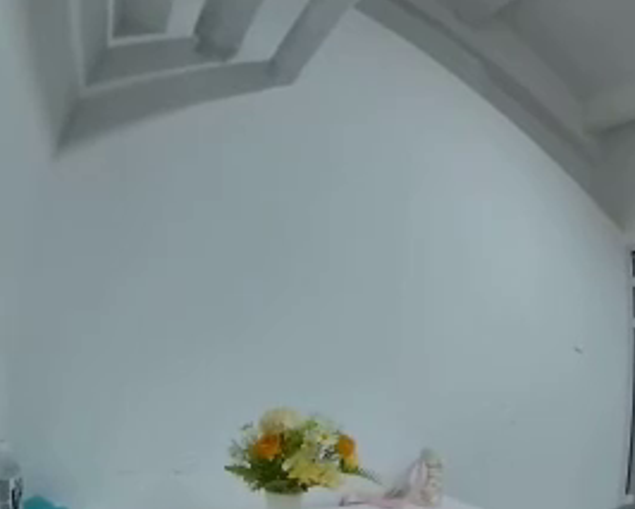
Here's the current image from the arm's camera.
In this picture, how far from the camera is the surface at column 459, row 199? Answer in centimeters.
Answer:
About 135.5 cm.
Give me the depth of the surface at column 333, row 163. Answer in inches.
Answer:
About 44.9 in.
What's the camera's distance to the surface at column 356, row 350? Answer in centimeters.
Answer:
About 100.7 cm.
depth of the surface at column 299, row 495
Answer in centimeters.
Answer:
About 42.9 cm.
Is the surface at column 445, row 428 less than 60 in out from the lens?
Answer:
Yes.
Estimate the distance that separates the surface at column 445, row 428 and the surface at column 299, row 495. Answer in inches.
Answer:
About 32.4 in.
